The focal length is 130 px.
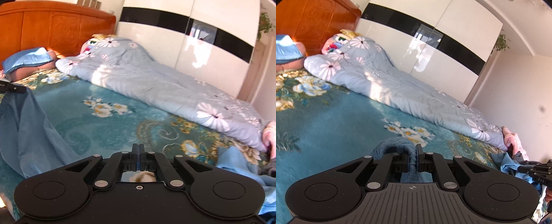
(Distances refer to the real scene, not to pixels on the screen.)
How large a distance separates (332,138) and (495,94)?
3.31m

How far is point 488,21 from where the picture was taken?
4.597 ft

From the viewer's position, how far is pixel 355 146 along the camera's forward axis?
0.966 feet

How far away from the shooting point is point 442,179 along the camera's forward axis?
6.6 cm

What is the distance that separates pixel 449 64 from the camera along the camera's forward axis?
176.3 cm

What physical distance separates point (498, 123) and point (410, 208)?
9.630ft

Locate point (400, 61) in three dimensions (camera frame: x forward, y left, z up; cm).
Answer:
(169.0, 17.3, 80.4)

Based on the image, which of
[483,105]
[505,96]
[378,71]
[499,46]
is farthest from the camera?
[483,105]

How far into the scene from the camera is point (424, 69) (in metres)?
1.78

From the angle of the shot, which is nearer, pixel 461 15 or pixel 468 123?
pixel 468 123

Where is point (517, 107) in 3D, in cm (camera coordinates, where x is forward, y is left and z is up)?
(192.2, -206.2, 21.8)

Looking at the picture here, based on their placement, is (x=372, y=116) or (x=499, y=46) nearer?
(x=372, y=116)

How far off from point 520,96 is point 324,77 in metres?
2.96

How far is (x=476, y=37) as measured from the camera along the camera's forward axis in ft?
5.11

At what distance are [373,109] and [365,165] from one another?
0.46 metres

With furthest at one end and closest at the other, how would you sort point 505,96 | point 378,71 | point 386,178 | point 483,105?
point 483,105
point 505,96
point 378,71
point 386,178

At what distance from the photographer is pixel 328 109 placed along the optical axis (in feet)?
1.19

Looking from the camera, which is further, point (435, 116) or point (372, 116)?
point (435, 116)

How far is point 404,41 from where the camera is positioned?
1.57 meters

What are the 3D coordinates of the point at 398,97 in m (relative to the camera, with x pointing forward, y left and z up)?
(0.607, 0.067, 0.103)

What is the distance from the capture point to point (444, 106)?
83.4 centimetres

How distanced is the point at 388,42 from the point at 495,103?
259.7 cm

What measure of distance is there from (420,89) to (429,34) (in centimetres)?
108.8
